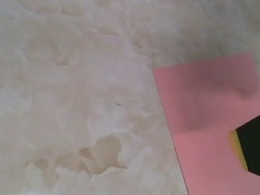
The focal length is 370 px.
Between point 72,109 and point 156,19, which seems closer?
point 72,109

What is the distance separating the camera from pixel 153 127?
1.075ft

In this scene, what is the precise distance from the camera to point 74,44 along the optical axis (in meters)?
0.290

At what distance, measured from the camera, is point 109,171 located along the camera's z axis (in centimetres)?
28.7

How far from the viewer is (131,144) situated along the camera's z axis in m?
0.307

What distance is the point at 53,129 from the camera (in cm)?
26.2

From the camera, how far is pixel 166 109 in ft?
1.129

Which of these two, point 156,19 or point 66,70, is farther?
point 156,19

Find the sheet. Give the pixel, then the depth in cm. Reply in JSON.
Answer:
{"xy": [213, 122], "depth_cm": 38.7}

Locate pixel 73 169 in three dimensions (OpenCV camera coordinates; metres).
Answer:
(-0.040, 0.051, 0.267)

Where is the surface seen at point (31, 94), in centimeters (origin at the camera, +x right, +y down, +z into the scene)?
(-6.9, -0.2, 25.6)

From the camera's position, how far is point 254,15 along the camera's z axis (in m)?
0.509

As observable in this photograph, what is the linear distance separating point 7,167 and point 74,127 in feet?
0.188

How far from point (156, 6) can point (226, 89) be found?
4.99 inches

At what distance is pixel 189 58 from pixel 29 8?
183 millimetres

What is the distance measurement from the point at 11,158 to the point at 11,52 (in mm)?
72

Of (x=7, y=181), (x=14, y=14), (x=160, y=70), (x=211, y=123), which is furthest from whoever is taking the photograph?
(x=211, y=123)

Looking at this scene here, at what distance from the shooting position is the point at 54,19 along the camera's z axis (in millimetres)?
281
